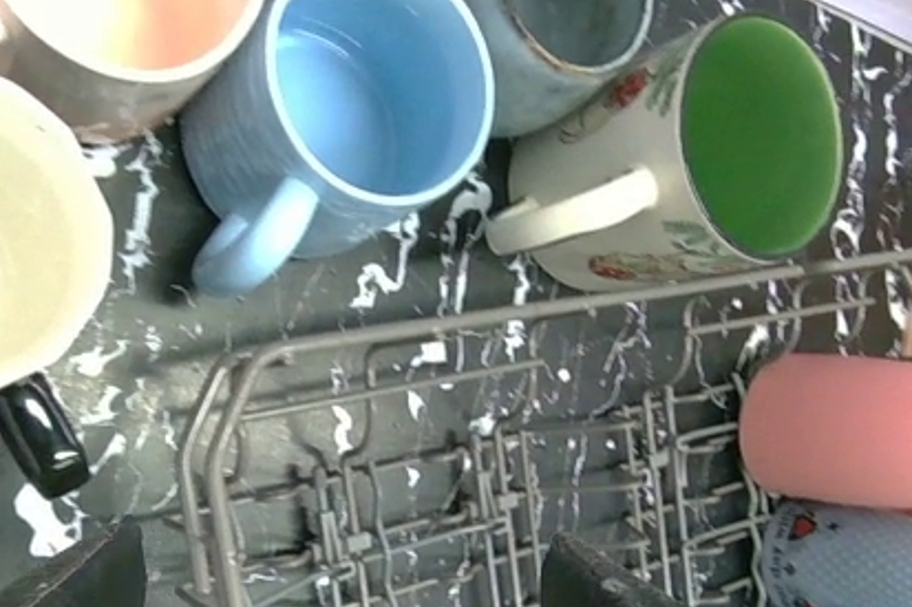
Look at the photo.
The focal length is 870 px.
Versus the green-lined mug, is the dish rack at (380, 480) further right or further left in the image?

left

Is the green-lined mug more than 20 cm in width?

no

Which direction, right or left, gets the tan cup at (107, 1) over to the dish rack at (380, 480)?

right

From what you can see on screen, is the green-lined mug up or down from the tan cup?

down

